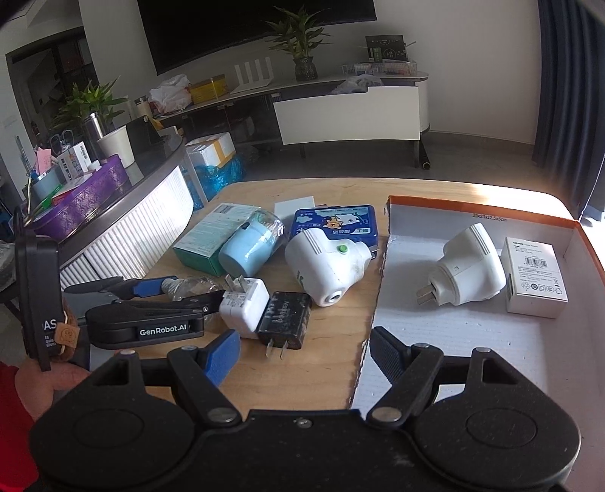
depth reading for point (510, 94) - 0.963 m
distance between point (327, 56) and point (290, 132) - 0.533 m
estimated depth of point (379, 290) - 0.248 m
